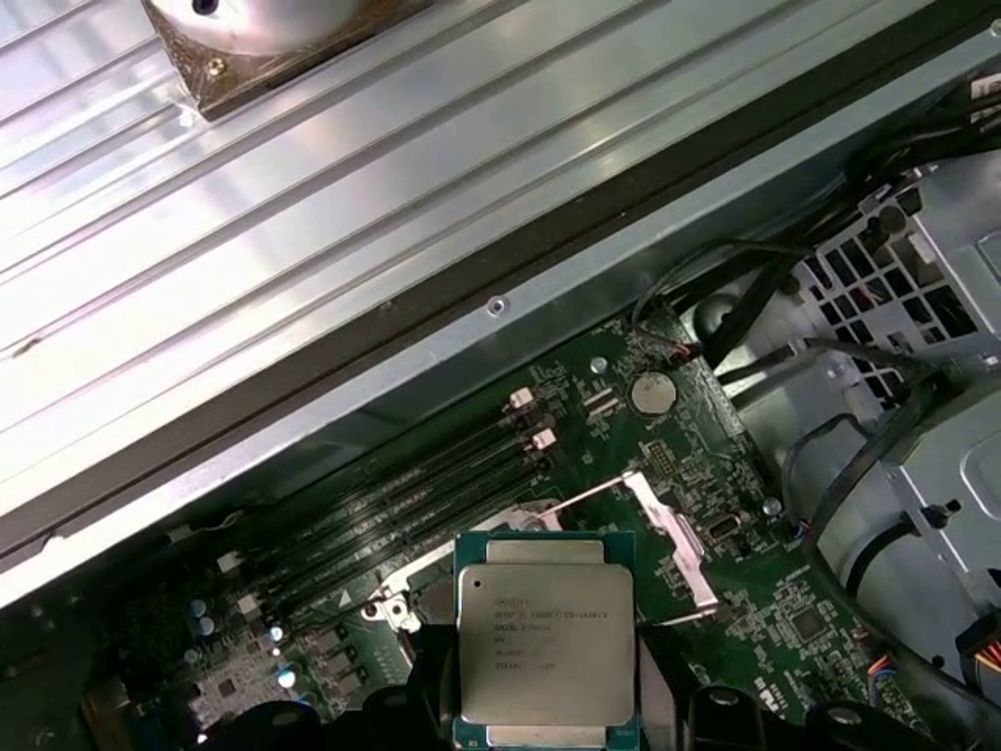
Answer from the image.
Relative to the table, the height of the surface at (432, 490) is 2.0 cm.
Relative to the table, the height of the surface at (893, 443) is 8.9 cm.
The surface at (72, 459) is 0.0 cm above the table.
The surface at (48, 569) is 16.6 cm above the table.
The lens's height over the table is 30.6 cm.
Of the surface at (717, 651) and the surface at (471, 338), the surface at (471, 338) is higher.
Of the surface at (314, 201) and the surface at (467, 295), the surface at (314, 201) is lower.
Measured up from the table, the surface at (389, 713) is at 19.5 cm.
